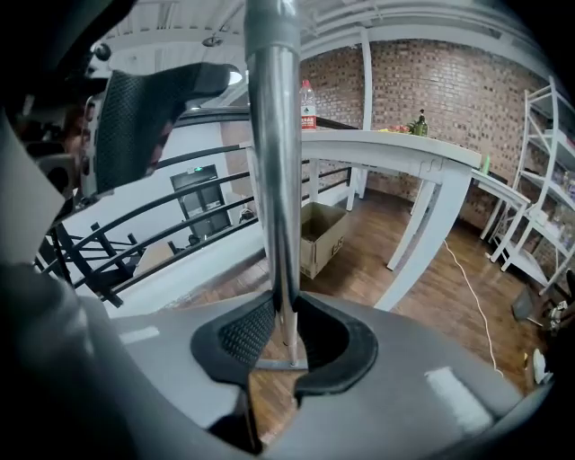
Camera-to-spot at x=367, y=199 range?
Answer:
166.8 cm
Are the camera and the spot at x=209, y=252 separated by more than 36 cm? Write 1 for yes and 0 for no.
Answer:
1
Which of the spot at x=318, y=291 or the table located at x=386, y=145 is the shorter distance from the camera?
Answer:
the table located at x=386, y=145
